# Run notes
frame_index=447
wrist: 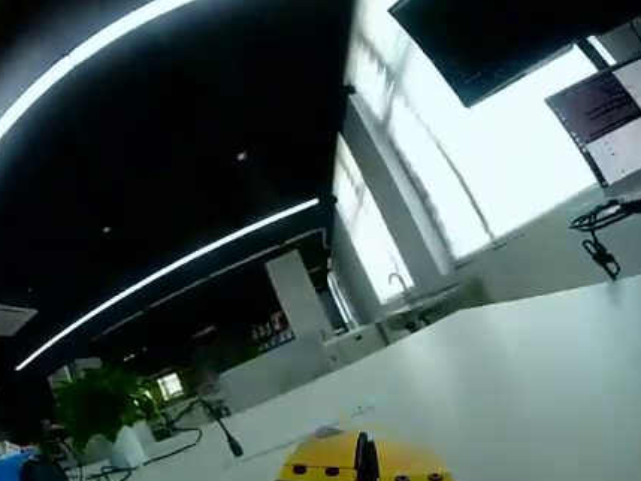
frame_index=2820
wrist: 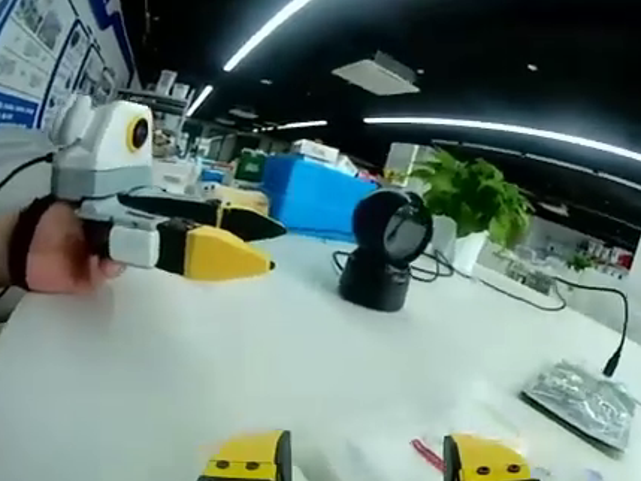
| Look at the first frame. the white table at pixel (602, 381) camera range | 15.9 centimetres |
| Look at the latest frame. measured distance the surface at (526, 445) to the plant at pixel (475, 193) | 68.1 centimetres |
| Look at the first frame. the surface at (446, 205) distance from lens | 188.8 centimetres |
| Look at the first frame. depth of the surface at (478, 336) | 53.1 centimetres |
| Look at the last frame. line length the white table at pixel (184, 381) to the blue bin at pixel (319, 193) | 52.7 centimetres |
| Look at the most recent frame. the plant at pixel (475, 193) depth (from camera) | 71.5 centimetres |
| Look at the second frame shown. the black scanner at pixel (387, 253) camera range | 33.8 centimetres |
